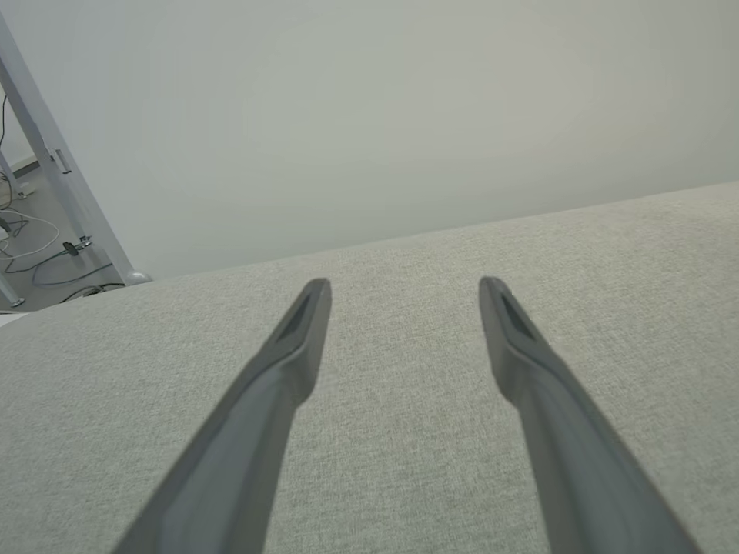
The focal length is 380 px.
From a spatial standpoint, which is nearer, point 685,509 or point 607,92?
point 685,509

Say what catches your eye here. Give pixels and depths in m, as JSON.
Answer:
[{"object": "pale wall", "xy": [389, 116], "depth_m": 0.523}]

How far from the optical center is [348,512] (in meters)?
0.172

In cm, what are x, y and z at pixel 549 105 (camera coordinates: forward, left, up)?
(52.3, -26.3, 25.1)

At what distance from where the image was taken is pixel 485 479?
17.3 centimetres

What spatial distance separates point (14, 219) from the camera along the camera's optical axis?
1762mm

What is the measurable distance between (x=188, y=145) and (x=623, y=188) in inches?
27.33

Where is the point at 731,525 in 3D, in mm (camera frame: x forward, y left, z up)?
(141, -148, -103)

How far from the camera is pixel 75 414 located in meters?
0.245

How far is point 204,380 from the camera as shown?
0.825ft

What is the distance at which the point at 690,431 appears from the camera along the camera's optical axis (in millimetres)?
173

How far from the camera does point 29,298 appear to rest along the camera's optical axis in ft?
3.794

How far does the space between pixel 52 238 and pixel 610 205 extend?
1899mm

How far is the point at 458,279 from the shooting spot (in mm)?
302

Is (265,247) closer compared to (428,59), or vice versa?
(428,59)

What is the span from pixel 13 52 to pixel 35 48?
0.030m

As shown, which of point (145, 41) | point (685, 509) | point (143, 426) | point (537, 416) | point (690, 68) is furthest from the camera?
point (690, 68)

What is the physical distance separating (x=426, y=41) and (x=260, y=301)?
398 millimetres
